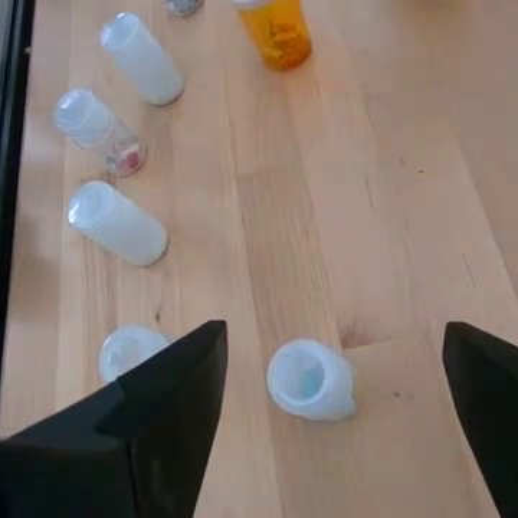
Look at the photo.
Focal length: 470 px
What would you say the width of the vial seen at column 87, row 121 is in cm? 3.0 cm.
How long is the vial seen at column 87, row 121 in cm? 6.6 cm.
